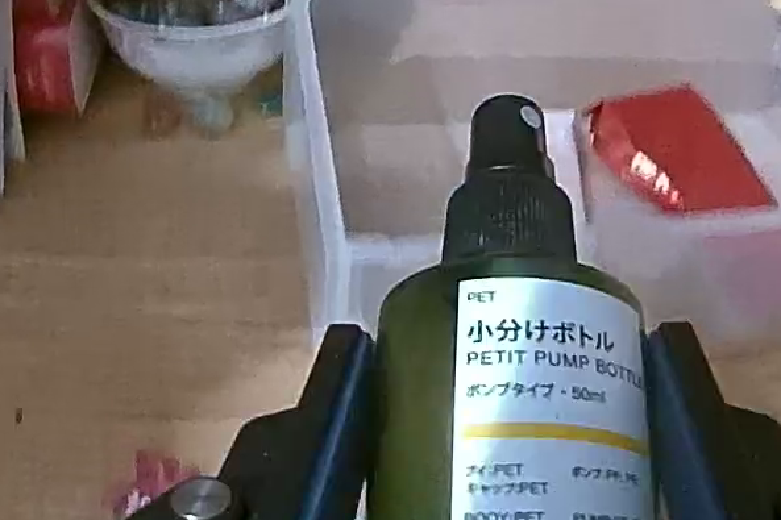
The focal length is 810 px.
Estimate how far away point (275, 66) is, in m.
0.365
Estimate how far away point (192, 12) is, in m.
0.305
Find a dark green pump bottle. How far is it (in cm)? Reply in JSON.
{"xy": [510, 489], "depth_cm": 8.7}
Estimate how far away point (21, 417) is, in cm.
21.0
